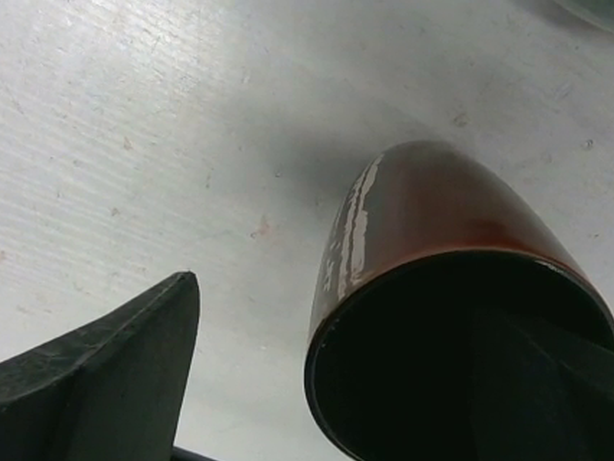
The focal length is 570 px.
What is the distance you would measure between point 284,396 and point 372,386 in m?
0.109

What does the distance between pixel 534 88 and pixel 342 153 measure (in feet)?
0.207

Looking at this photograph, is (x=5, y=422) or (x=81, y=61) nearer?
(x=5, y=422)

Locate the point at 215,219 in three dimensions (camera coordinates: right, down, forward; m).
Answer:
(-0.032, -0.004, 0.202)

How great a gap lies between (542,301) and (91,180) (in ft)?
0.487

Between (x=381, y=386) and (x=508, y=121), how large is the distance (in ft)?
0.303

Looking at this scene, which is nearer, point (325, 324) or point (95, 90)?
point (325, 324)

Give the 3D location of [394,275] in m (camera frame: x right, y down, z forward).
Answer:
(0.016, 0.008, 0.106)

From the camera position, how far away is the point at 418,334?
0.160 metres

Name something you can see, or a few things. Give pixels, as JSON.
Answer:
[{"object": "brown mug", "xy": [454, 303]}]

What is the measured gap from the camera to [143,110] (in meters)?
0.182

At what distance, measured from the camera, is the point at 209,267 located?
21.2 cm

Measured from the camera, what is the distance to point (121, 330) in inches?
4.03

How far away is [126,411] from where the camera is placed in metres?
0.100

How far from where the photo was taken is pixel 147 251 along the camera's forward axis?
0.690 ft

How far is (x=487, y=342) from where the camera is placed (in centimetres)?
11.5

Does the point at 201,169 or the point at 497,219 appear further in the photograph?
the point at 201,169

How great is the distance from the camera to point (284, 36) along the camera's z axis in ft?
0.548
